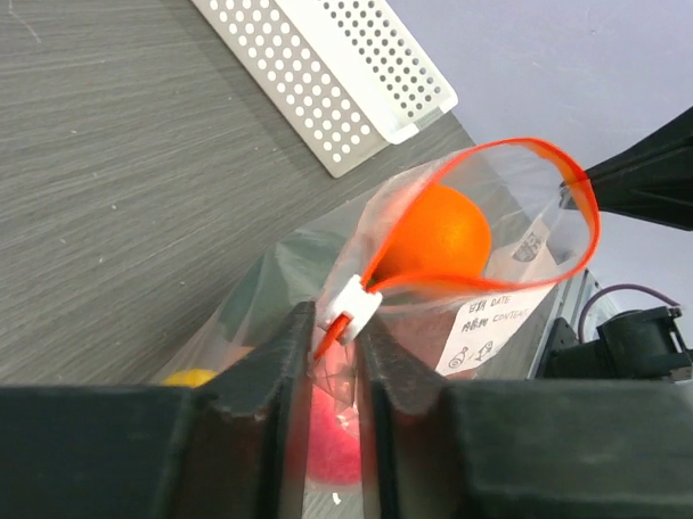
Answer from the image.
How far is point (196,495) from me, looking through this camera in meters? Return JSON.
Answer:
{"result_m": 0.038}
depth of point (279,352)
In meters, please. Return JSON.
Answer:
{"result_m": 0.101}
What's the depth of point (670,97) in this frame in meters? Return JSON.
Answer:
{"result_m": 0.641}
